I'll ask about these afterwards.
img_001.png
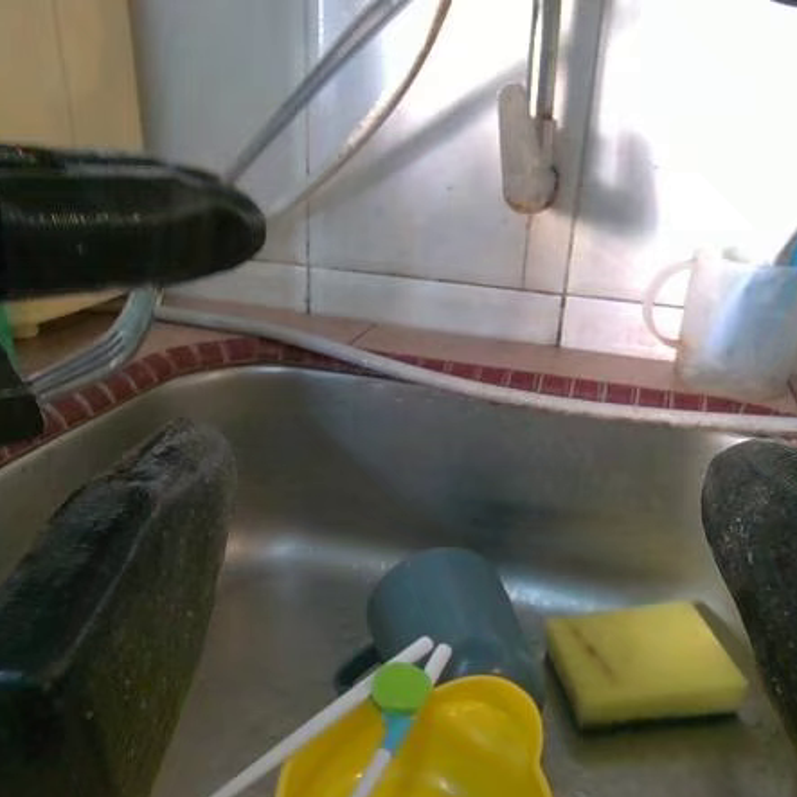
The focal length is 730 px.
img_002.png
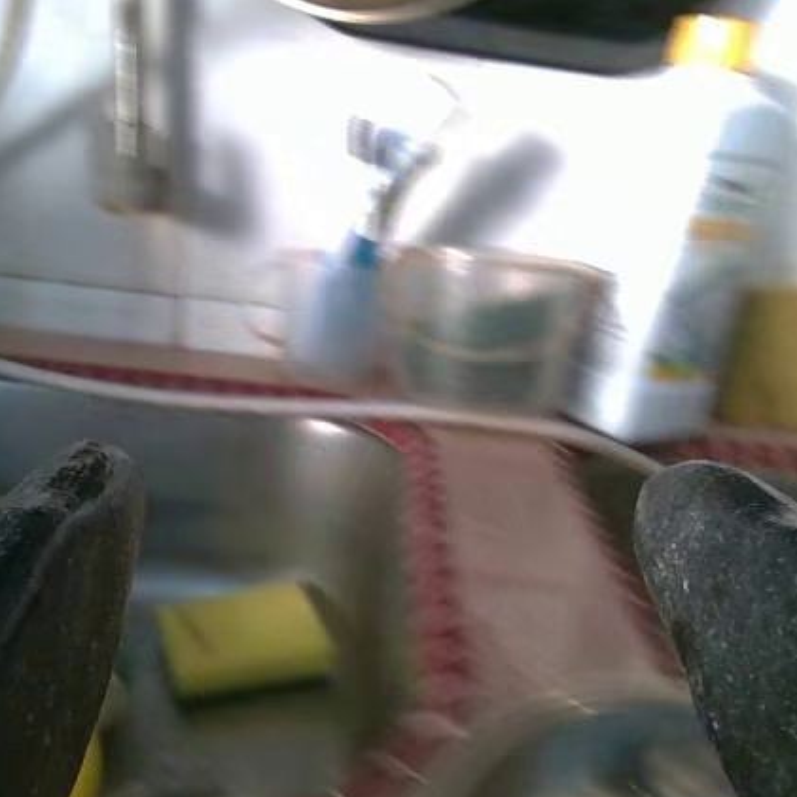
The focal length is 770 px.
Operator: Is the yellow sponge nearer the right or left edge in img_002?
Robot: left
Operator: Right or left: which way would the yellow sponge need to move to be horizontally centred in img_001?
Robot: left
